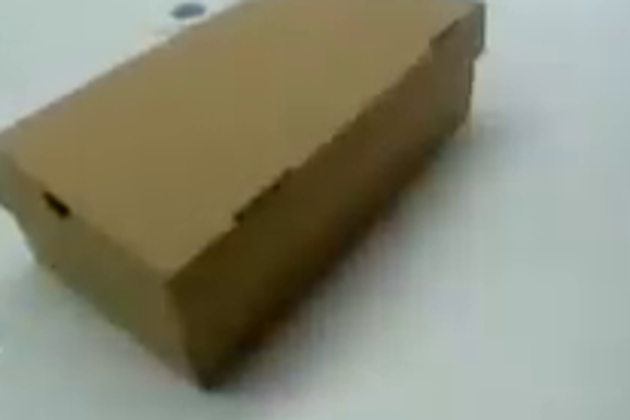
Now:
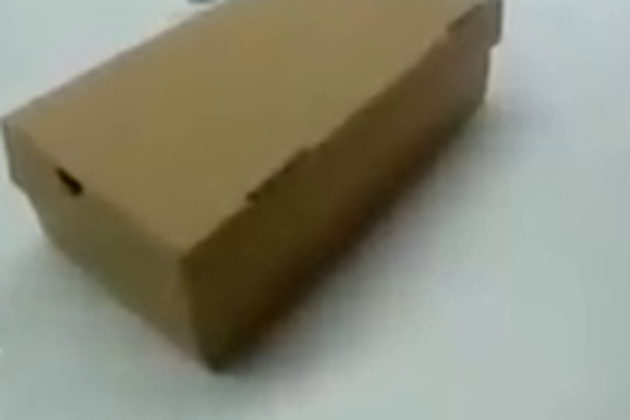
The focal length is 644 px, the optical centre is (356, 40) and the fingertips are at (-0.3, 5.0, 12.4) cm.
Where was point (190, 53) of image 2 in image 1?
[174, 70]
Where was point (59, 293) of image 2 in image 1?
[49, 312]
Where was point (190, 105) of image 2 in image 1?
[174, 126]
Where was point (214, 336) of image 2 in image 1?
[205, 354]
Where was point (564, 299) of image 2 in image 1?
[552, 310]
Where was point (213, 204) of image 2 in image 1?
[199, 226]
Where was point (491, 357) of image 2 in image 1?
[481, 369]
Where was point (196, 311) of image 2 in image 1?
[185, 332]
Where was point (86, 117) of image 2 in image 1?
[71, 136]
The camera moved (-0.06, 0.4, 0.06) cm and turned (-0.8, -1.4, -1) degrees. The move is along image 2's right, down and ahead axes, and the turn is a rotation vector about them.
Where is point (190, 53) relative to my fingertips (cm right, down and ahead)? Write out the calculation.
Match in image 1: (174, 70)
Lens distortion: small
With the camera's turn undone = (174, 70) rotated by (0.8, 1.4, 1) degrees = (191, 58)
Disparity in y = 58 - 53 = 5 px, too small to triangulate
Depth ≈ 37.3 cm
Right of the camera ≈ -9.8 cm
Down from the camera ≈ 0.8 cm
Offset = (right, down, depth) - fingertips = (-9.8, 0.8, 37.3) - (-0.3, 5.0, 12.4) = (-9.5, -4.2, 24.9) cm
Would closing now pinch that exact spot? no
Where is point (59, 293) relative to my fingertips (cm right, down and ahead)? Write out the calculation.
Match in image 1: (49, 312)
Lens distortion: too large to triangulate
Depth ≈ 31.5 cm
Right of the camera ≈ -16.7 cm
Down from the camera ≈ 14.3 cm
Offset = (right, down, depth) - fingertips = (-16.7, 14.3, 31.5) - (-0.3, 5.0, 12.4) = (-16.4, 9.3, 19.1) cm
Would closing now pinch that exact spot? no
